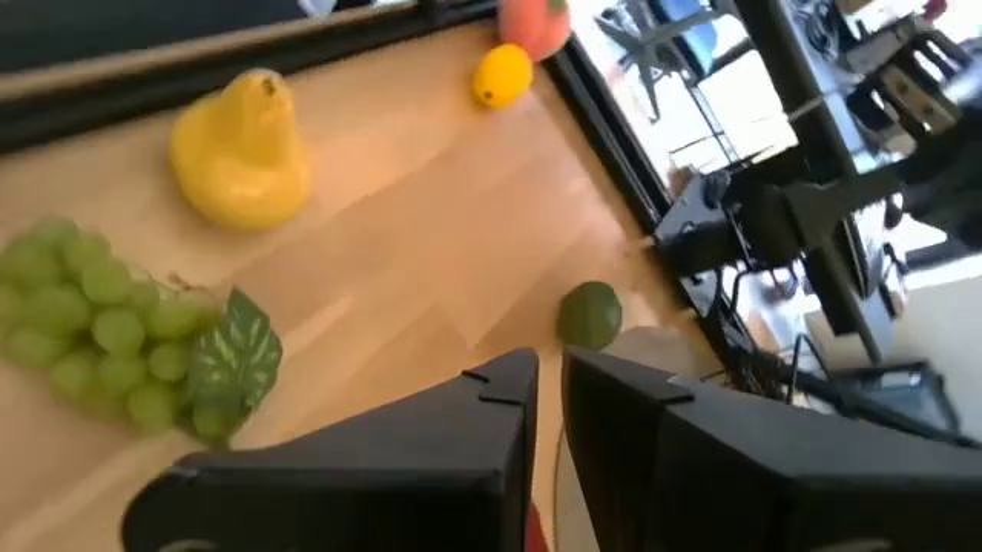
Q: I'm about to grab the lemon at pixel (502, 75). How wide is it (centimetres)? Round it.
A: 6 centimetres
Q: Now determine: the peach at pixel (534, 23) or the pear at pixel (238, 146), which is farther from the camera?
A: The peach
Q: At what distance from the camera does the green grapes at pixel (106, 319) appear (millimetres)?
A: 204 millimetres
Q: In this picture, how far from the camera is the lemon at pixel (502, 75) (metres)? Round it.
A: 0.46 metres
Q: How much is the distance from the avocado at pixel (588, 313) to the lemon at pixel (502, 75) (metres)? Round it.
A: 0.23 metres
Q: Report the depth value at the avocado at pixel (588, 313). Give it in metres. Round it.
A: 0.45 metres
